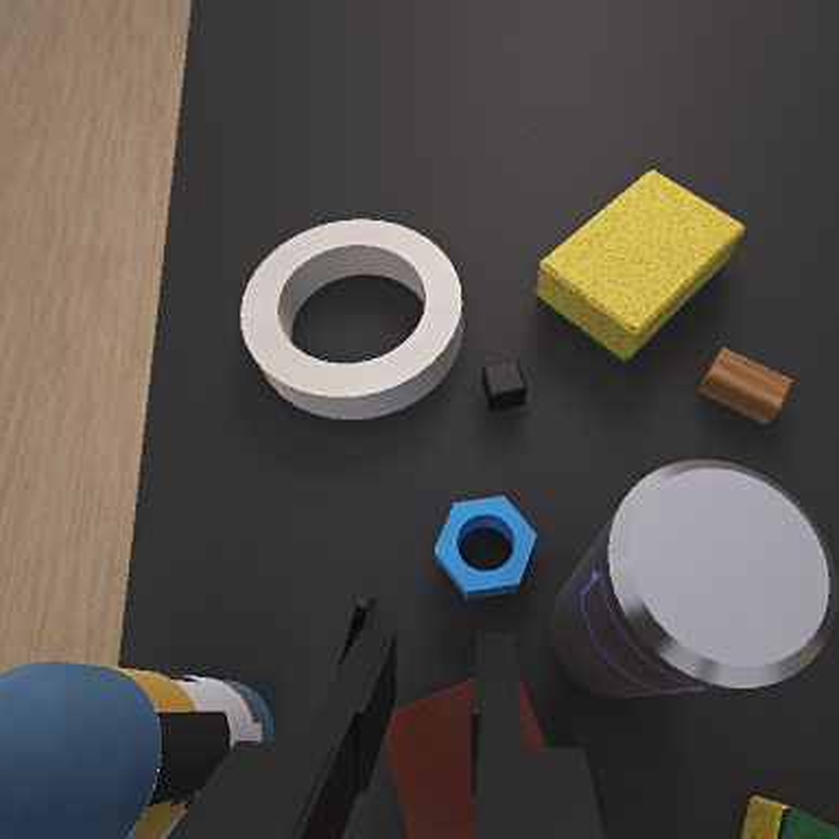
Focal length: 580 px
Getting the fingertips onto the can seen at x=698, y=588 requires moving 6.1 cm to the right, 3.0 cm up and 2.2 cm back.
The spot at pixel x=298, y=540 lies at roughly 27.0 cm from the camera.
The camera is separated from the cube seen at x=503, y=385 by 28.6 cm.
